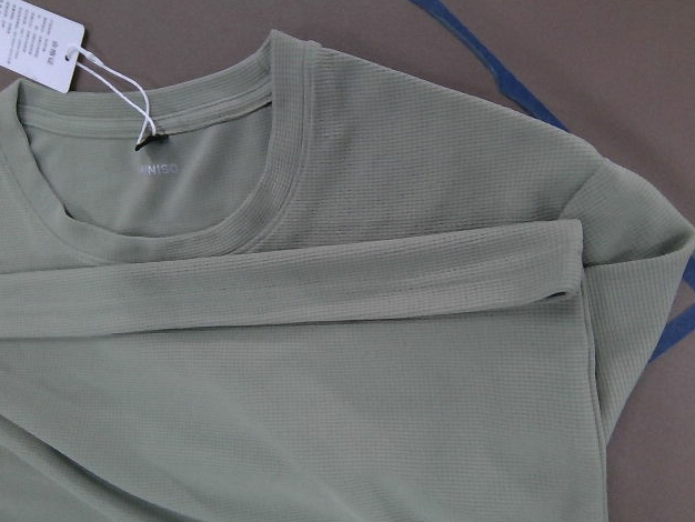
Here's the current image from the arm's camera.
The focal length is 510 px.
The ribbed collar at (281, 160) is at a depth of 27.6 cm.
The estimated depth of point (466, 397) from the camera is 27.4 cm.
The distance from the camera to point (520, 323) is 26.3 cm.
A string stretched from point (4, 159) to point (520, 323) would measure 31.7 cm.
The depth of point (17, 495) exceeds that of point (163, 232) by 4.9 cm.
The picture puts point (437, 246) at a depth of 26.5 cm.
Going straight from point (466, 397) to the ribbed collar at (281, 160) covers 16.1 cm.
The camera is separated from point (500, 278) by 26.1 cm.
